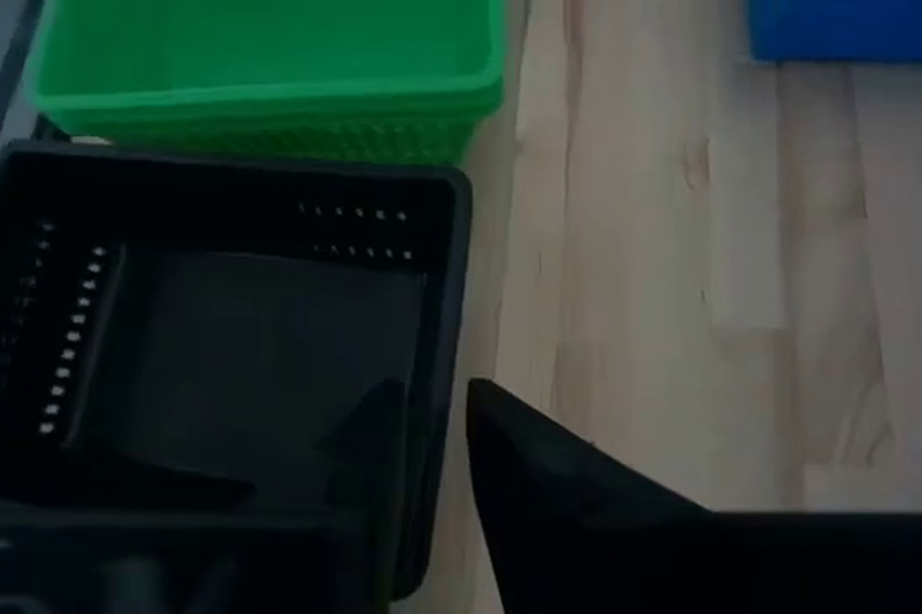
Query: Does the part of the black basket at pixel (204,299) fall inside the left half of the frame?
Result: Yes.
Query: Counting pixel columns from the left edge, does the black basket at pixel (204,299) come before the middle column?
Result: Yes.
